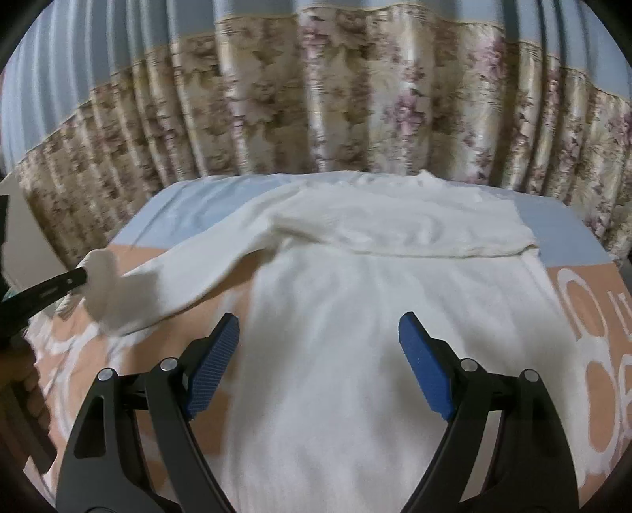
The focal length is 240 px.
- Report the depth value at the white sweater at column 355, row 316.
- 8.9 inches
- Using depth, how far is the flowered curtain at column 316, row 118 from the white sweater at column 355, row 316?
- 21.4 inches
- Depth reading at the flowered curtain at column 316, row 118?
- 22.7 inches
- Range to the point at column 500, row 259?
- 10.2 inches
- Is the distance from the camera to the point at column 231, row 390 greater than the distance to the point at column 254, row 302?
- no
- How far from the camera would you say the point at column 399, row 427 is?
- 5.6 inches
